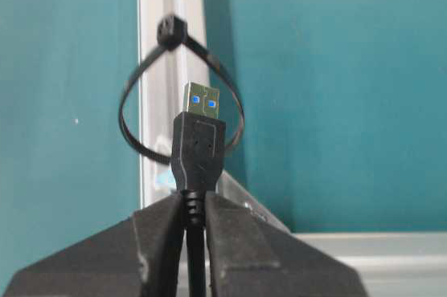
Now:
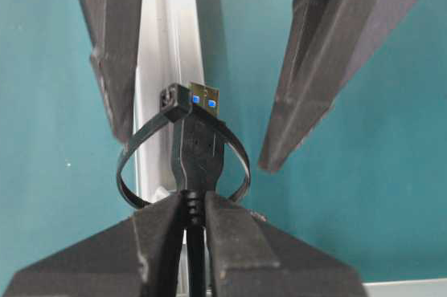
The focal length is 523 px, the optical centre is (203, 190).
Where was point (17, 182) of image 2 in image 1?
[27, 135]
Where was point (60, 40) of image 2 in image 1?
[72, 7]
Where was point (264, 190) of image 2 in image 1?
[262, 151]
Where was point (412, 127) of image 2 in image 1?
[408, 98]
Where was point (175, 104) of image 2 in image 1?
[172, 34]
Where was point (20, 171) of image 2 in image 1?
[31, 125]
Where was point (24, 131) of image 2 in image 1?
[35, 89]
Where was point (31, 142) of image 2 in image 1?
[42, 99]
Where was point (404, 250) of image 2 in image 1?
[397, 212]
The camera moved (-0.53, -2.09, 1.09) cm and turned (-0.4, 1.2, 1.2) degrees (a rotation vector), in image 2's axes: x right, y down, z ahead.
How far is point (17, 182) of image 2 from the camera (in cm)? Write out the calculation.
Same point in image 1: (27, 135)
Lens distortion: small
Without the rotation = (27, 135) rotated by (0.4, -1.2, -1.2) degrees = (13, 135)
Disparity in y = 135 - 182 = -47 px
Pixels from centre = 135 - 190 = -55 px
Depth = (focal length × move down - pixels from centre × move ahead) / disparity = (523 × (-2.09) - (-55) × 1.09) / (-47) = (-1093.07 - (-59.95)) / (-47) = -1033.12 / (-47) = 22.0 cm
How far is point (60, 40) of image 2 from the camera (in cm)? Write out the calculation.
Same point in image 1: (72, 7)
Lens distortion: small
Without the rotation = (72, 7) rotated by (0.4, -1.2, -1.2) degrees = (56, 5)
Disparity in y = 5 - 40 = -35 px
Pixels from centre = 5 - 190 = -185 px
Depth = (focal length × move down - pixels from centre × move ahead) / disparity = (523 × (-2.09) - (-185) × 1.09) / (-35) = (-1093.07 - (-201.65)) / (-35) = -891.42 / (-35) = 25.5 cm
